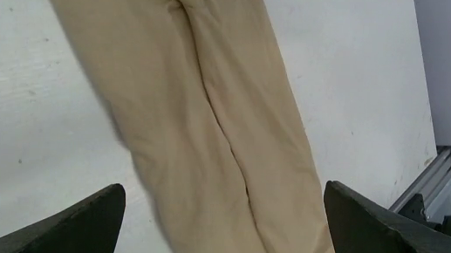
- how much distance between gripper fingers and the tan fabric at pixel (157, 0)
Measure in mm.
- 222 mm away.
